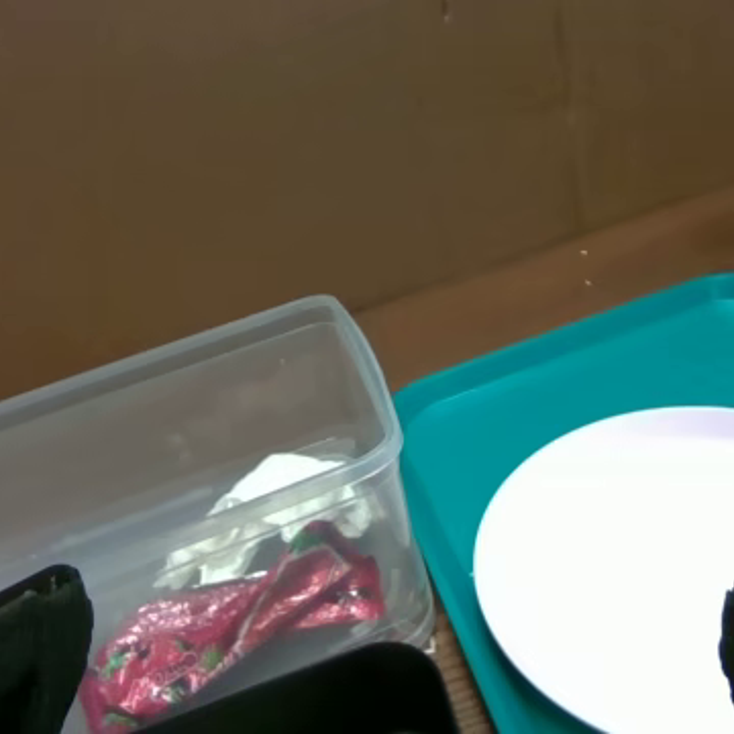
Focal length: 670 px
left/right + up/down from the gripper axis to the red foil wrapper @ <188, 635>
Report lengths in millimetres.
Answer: left by 97 millimetres, then down by 162 millimetres
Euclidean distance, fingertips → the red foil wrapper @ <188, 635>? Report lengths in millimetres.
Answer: roughly 235 millimetres
